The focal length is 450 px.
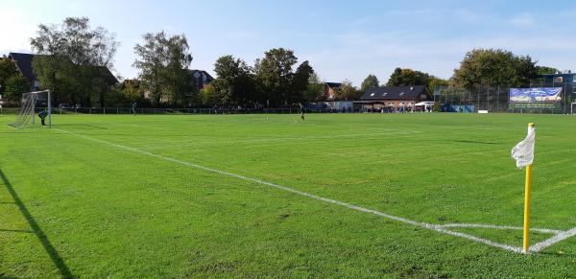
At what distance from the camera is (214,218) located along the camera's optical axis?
6555 mm

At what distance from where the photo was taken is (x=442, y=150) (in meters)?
15.8

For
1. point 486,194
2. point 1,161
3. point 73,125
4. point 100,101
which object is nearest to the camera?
point 486,194

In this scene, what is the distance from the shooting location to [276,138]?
21.2 metres

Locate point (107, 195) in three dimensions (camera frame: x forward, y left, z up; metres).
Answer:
(8.06, 3.27, -1.01)

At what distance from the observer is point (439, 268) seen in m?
4.64

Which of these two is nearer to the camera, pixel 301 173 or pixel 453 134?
pixel 301 173

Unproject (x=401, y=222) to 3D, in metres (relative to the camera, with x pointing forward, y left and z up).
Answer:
(6.30, -1.61, -1.18)

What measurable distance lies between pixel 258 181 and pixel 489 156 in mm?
8102

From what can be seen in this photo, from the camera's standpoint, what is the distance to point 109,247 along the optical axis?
5.22m

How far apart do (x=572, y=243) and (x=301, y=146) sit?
12.4 m

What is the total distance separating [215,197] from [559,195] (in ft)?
20.5

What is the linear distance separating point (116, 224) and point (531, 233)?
219 inches

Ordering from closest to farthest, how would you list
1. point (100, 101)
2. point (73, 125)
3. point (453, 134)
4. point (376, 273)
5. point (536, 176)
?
point (376, 273)
point (536, 176)
point (453, 134)
point (73, 125)
point (100, 101)

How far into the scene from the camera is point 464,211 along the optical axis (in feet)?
22.8

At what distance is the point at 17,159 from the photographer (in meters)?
13.1

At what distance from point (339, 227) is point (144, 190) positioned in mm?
4260

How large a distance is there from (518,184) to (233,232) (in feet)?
21.2

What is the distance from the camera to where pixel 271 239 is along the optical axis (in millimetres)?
5566

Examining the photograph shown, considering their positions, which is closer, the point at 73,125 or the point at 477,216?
the point at 477,216

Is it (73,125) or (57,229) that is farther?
(73,125)

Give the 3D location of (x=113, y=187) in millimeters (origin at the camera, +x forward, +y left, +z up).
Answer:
(8797, 3440, -948)

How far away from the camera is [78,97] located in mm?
76562
